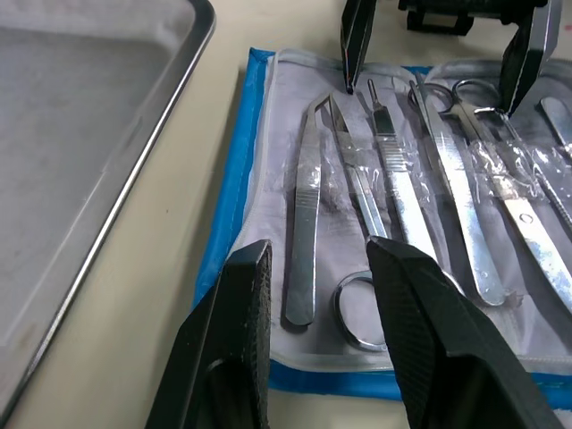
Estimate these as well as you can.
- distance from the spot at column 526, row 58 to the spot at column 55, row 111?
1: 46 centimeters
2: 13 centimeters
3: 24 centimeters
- 3
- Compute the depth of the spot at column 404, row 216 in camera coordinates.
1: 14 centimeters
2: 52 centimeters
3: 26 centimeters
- 1
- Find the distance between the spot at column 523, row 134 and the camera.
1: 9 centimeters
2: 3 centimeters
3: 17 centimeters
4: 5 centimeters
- 3
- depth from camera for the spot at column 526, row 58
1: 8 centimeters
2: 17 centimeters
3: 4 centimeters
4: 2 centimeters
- 2
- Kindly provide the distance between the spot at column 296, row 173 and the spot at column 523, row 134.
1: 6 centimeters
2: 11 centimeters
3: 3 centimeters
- 2
